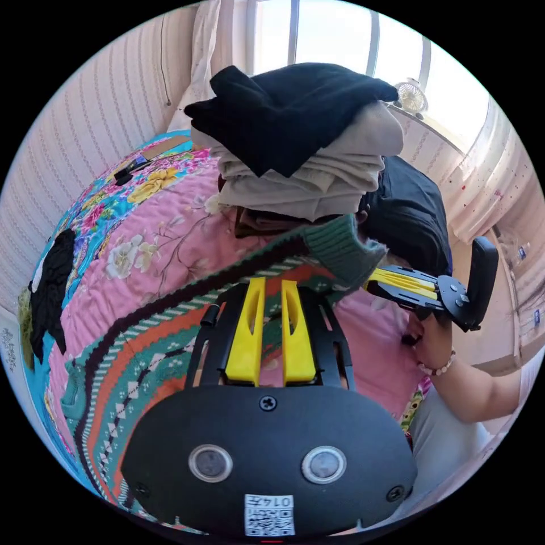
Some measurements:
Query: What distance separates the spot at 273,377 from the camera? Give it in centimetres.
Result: 18.7 cm
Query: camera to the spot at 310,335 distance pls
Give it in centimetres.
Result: 7.8 cm
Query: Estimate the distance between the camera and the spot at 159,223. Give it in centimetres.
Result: 30.6 cm
